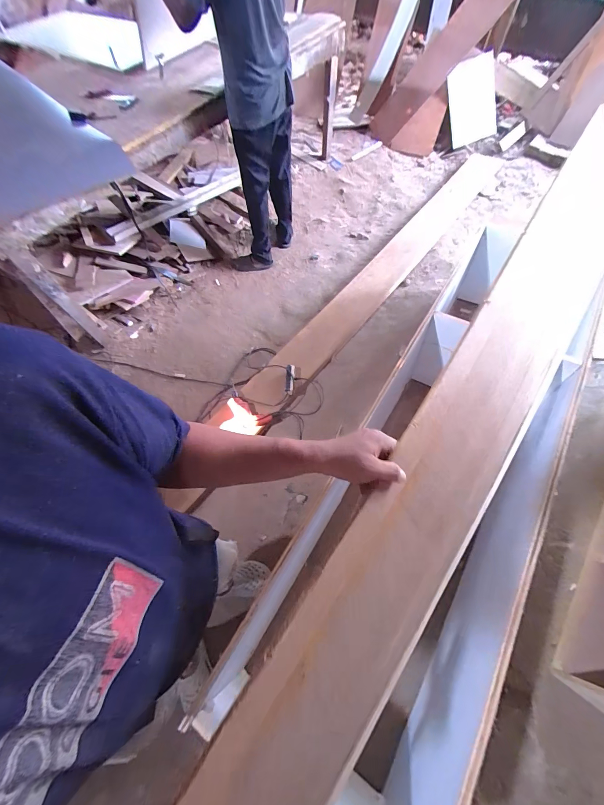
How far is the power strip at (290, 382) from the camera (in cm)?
166.2
